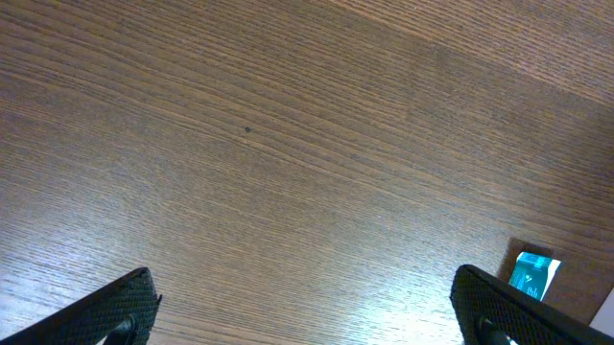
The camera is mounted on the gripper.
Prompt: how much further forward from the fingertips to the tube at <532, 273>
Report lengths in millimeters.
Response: Looks like 104 millimeters.

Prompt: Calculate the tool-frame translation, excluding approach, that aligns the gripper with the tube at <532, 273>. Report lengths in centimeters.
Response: It's 16.9 centimeters to the right and 9.7 centimeters down in the gripper's frame.

